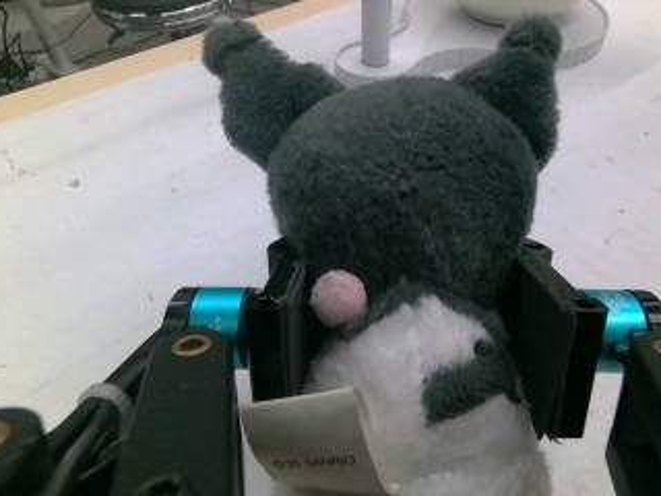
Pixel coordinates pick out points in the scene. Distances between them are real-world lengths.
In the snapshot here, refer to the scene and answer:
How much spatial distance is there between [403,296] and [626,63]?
1.186ft

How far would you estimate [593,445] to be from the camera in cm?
15.2

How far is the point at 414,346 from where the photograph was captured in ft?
0.249

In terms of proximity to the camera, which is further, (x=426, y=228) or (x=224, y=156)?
(x=224, y=156)

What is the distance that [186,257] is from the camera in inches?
8.70

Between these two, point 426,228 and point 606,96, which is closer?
point 426,228

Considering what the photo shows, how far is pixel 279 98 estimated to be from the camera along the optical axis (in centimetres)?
9.6

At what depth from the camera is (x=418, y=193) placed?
0.079 meters

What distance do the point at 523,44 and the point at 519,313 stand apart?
5.6 centimetres

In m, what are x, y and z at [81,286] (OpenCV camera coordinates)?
(-0.113, 0.018, 0.213)

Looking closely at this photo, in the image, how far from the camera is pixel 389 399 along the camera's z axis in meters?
0.074

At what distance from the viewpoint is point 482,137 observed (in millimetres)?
81

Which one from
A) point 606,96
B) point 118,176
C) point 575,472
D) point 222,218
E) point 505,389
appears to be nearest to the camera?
point 505,389

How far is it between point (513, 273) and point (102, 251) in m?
0.202

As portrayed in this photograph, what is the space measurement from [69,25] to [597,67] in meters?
2.081

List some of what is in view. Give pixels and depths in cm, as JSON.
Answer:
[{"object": "grey plush toy", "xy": [410, 195], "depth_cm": 7.9}, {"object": "tag", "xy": [323, 455], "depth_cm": 7.0}]

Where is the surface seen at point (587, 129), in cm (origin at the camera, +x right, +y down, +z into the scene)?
(16.5, -7.6, 27.5)

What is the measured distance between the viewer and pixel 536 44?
0.091m
